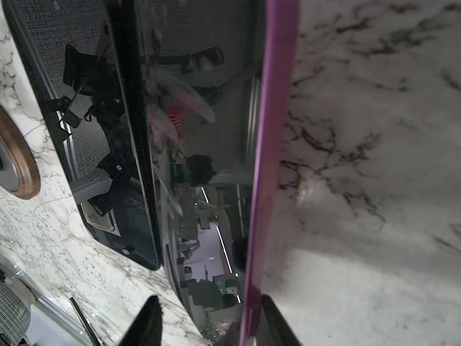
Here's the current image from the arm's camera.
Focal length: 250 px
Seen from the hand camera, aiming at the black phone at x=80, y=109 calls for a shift up.
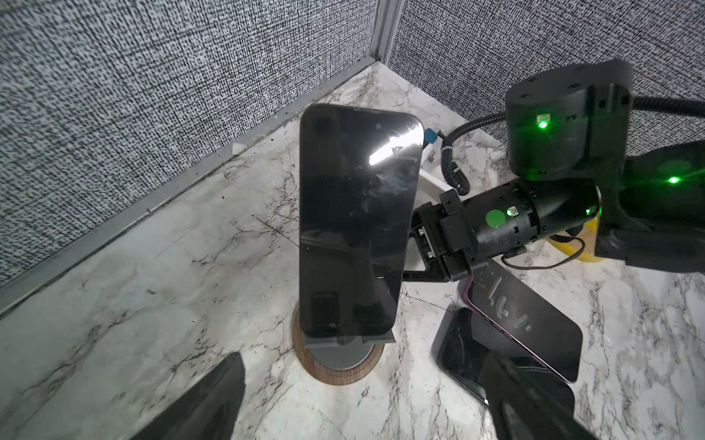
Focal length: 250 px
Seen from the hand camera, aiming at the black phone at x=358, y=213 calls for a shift up.
